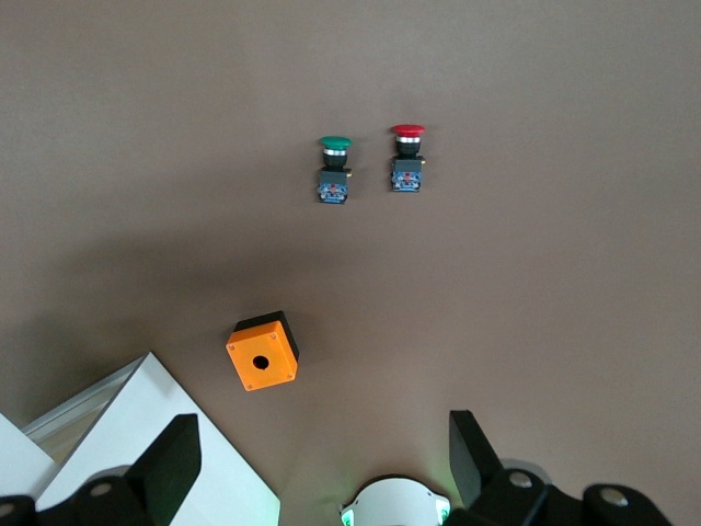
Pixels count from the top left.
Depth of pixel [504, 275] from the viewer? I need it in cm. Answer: around 59.2 centimetres
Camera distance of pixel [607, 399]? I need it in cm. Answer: around 66.9 centimetres
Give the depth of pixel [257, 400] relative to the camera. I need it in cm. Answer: around 66.2 centimetres
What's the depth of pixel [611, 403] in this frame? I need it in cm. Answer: around 67.3 centimetres
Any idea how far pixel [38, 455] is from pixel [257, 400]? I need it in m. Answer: around 0.293 metres
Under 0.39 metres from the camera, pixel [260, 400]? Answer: no
